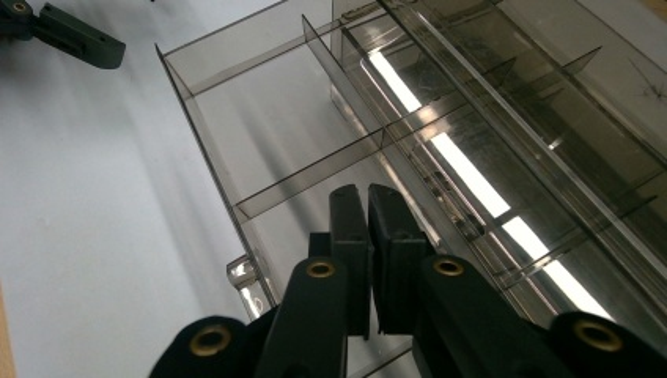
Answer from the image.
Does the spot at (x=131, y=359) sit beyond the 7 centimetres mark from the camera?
Yep.
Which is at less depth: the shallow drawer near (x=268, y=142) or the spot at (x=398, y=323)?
The spot at (x=398, y=323).
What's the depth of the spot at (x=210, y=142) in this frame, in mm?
233 millimetres.
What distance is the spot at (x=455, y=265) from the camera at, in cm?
7.0 centimetres.
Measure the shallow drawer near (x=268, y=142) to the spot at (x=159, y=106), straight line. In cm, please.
8.6 centimetres.
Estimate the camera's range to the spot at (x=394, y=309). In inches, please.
3.0 inches.
